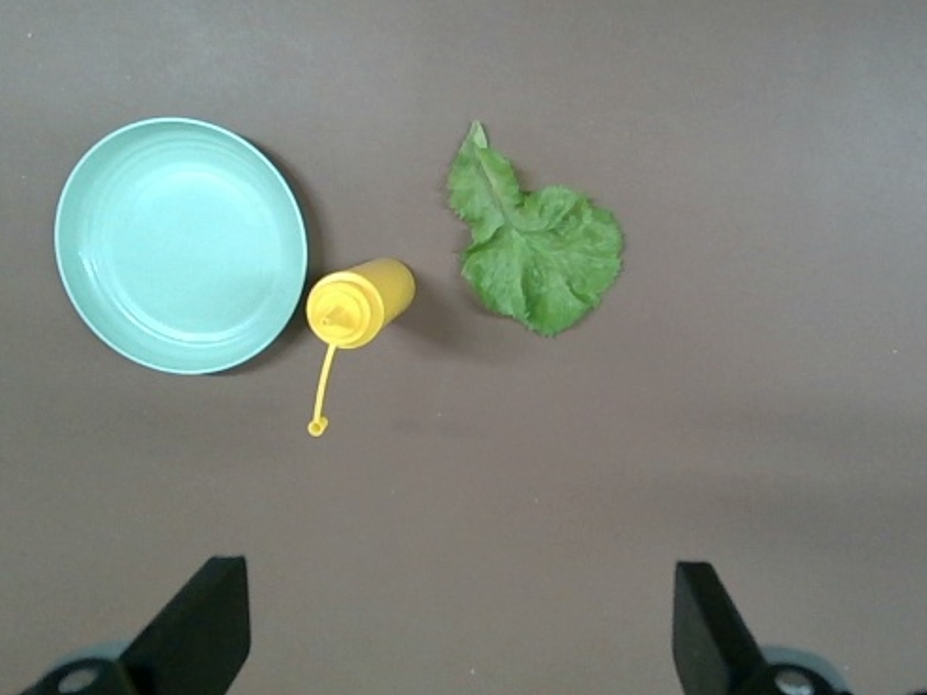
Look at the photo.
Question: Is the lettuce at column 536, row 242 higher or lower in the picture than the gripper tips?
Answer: The lettuce at column 536, row 242 is higher in the picture.

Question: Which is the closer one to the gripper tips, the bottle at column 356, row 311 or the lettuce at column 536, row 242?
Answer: The answer is the bottle.

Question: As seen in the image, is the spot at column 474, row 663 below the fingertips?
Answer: Yes.

